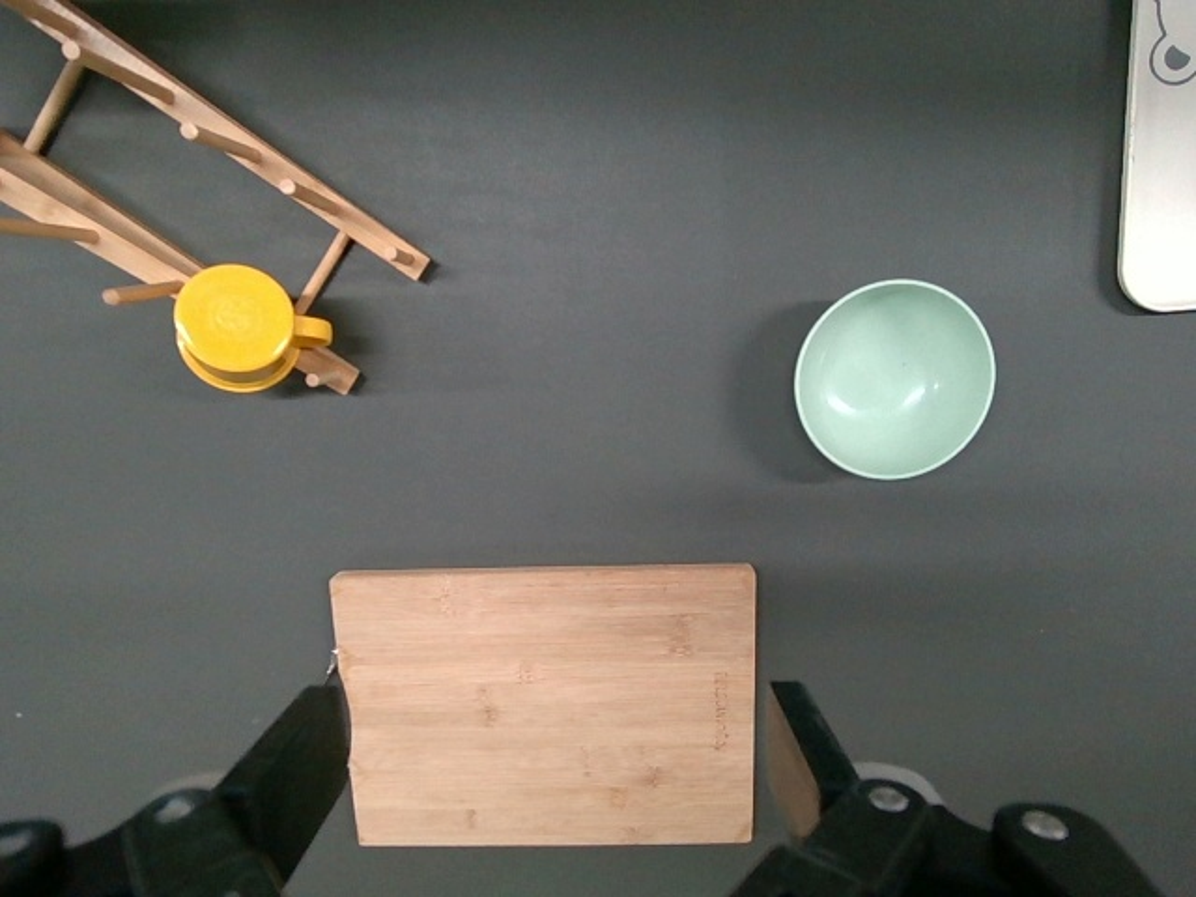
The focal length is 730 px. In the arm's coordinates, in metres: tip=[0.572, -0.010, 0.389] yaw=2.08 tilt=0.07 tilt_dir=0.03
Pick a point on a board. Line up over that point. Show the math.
Board: pixel (537, 705)
Going straight down, the gripper lands at: (607, 459)
Error right in the image ≈ -0.060 m
Error up in the image ≈ -0.197 m
Image right, in the arm's axes = (cos(yaw), sin(yaw)) = (cos(2.08), sin(2.08)) = (-0.487, 0.873)
Image up, in the arm's axes = (-sin(yaw), cos(yaw)) = (-0.873, -0.487)
Move = error right × image right + error up × image up = -0.060 × (-0.487, 0.873) + (-0.197) × (-0.873, -0.487) = (0.201, 0.044) m
Goal = tip + move = (0.572, -0.010) + (0.201, 0.044) = (0.773, 0.034) m
Distance to move = √(0.201² + 0.044²) = 0.206 m
Lined up already (within 0.02 m)? 0.206 ≥ 0.02, so no
